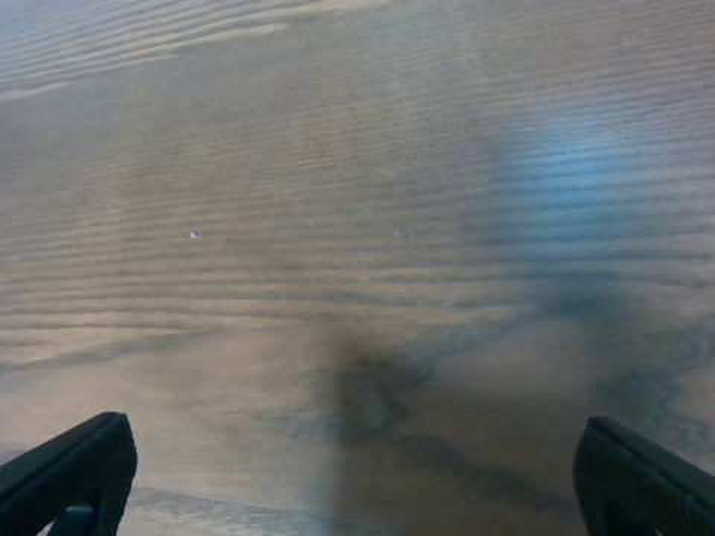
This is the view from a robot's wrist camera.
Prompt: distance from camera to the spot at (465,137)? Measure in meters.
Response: 0.208 m

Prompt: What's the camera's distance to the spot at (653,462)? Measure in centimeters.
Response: 7.4 cm

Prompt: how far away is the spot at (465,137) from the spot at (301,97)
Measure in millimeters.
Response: 89 mm

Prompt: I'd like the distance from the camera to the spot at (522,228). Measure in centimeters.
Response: 18.4 cm

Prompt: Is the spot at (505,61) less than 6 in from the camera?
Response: no

